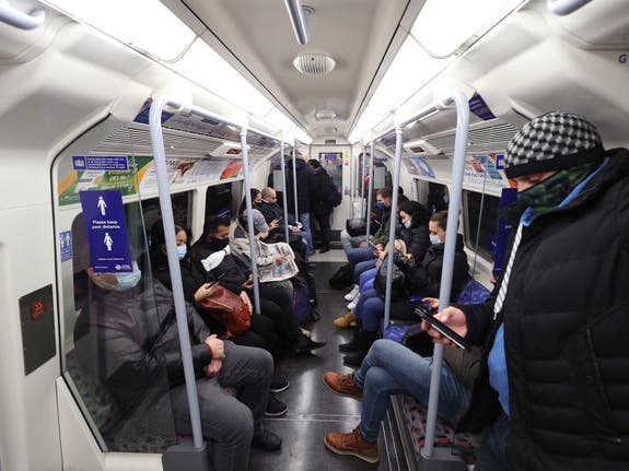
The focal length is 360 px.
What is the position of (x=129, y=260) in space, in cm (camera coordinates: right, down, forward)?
(-95, 13, 185)

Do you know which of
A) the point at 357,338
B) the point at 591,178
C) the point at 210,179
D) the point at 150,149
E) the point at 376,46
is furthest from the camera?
the point at 210,179

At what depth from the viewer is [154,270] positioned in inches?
108

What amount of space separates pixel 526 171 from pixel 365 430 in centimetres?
218

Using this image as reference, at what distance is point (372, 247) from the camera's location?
564cm

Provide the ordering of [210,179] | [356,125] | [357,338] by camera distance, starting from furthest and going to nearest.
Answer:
[356,125], [210,179], [357,338]

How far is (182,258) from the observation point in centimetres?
297

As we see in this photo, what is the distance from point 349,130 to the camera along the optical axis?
27.3 ft

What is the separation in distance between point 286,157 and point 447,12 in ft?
21.3

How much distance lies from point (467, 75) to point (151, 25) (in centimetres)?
181

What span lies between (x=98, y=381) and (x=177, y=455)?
0.65 metres

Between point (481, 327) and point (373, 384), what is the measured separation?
3.52 feet

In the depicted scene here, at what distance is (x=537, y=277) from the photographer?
111 centimetres

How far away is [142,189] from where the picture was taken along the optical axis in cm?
363

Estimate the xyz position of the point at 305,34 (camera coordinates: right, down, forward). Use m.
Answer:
(-0.04, -0.90, 1.60)

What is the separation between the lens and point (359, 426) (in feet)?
8.86

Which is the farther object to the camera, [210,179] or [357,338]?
[210,179]

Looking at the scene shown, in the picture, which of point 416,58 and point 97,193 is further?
point 416,58

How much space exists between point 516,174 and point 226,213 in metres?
5.57

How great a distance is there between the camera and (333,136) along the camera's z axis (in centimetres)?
996

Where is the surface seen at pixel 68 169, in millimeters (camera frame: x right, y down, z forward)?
(-1407, -376, 2074)

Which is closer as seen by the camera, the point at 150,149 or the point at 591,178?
the point at 591,178

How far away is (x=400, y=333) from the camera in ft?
10.7
